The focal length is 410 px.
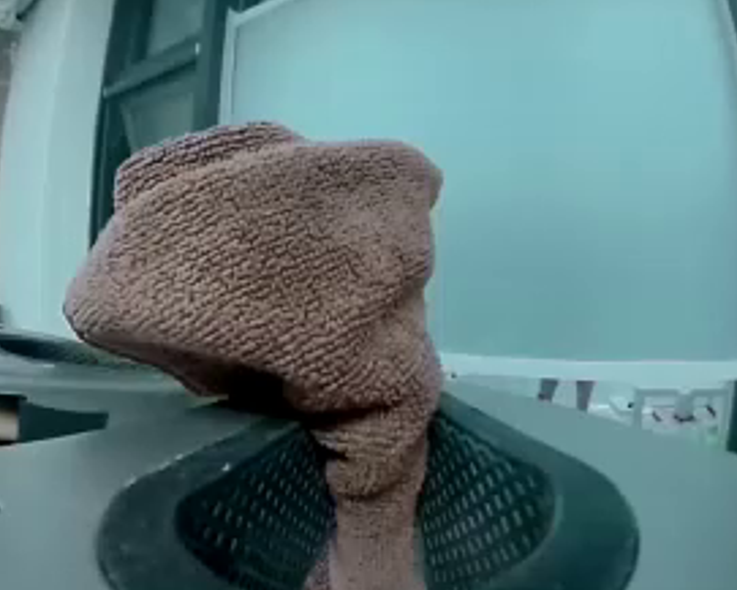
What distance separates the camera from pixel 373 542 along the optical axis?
0.101m

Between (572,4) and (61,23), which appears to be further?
(61,23)

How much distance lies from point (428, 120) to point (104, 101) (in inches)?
71.55

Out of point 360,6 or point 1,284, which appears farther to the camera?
point 1,284

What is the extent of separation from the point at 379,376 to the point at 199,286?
0.132 ft

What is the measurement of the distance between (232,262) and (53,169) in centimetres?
232.3

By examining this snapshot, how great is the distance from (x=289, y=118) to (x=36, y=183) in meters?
1.527

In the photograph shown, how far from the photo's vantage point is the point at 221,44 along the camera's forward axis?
4.418 feet

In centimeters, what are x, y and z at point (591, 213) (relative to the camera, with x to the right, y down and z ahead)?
(52.1, -17.1, 87.3)

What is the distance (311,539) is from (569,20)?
44.59 inches

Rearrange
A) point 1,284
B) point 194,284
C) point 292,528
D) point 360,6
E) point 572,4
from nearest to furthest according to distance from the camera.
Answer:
point 194,284, point 292,528, point 572,4, point 360,6, point 1,284

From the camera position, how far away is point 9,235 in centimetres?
208.1

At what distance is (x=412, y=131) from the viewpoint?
107.1 cm

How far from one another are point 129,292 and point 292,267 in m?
0.030

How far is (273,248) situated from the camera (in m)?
0.075

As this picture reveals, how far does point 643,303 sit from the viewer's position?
0.848 metres

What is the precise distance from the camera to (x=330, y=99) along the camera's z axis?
1.193m

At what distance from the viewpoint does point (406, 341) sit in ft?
0.303

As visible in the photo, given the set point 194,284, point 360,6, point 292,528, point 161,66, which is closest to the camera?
point 194,284

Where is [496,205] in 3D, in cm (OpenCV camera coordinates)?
(32.2, -21.7, 98.6)

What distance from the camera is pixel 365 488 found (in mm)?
93

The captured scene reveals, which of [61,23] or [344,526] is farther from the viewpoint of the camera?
[61,23]

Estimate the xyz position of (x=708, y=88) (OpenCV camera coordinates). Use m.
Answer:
(0.775, -0.418, 0.677)
